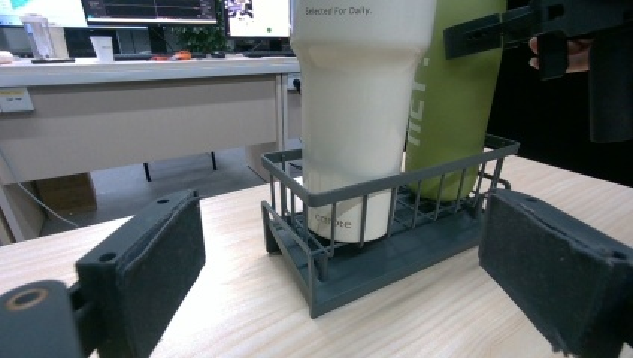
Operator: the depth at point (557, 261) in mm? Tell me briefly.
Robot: Looking through the camera, point (557, 261) is about 70mm away.
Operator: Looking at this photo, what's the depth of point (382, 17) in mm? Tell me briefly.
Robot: The distance from the camera to point (382, 17) is 181mm.
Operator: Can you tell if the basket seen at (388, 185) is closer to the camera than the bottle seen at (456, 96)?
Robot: yes
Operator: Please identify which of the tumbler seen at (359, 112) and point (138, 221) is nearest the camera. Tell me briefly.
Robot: Weighing the tumbler seen at (359, 112) against point (138, 221) for camera distance, the nearer is point (138, 221).
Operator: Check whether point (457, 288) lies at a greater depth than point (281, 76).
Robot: no
